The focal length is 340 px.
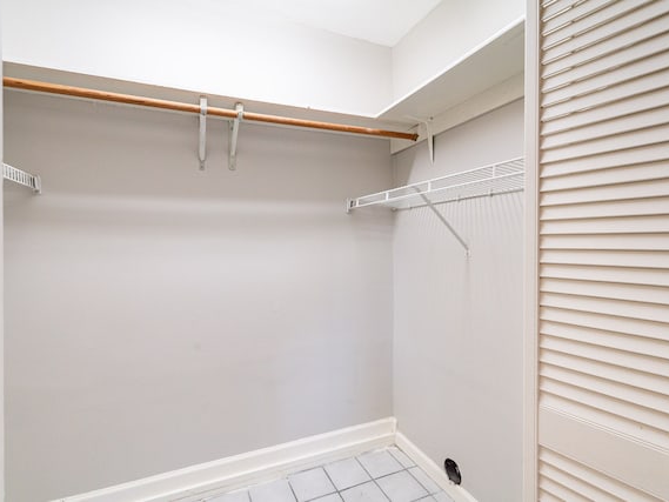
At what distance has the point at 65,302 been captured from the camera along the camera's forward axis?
152 cm

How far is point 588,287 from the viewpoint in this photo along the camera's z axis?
68 centimetres

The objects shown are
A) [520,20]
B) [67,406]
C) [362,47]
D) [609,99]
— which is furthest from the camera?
[362,47]

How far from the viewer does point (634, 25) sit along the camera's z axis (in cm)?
59

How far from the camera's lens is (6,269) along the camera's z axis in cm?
144

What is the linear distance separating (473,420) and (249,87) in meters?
1.98

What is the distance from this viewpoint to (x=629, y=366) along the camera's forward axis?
24.0 inches

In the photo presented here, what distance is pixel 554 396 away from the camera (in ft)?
2.41

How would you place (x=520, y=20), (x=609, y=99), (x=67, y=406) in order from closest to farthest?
(x=609, y=99)
(x=520, y=20)
(x=67, y=406)

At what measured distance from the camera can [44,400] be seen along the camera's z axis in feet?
4.93

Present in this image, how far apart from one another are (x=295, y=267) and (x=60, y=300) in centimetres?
110

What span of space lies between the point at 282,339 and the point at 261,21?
1.72 meters

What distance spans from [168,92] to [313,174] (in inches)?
32.2

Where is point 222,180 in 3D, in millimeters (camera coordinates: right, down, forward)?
(-589, -372, 1768)

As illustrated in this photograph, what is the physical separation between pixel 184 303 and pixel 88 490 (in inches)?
37.1

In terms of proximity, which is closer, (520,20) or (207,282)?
(520,20)

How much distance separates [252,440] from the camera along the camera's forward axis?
1851mm

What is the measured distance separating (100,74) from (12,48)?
1.35 ft

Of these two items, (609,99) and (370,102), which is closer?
(609,99)

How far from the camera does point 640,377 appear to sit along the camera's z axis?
60cm

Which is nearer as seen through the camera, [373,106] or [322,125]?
[322,125]

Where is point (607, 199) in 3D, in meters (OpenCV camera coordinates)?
(0.52, -0.10, 0.65)

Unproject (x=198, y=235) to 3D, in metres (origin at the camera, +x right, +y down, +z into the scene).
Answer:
(-0.70, -0.08, 1.73)
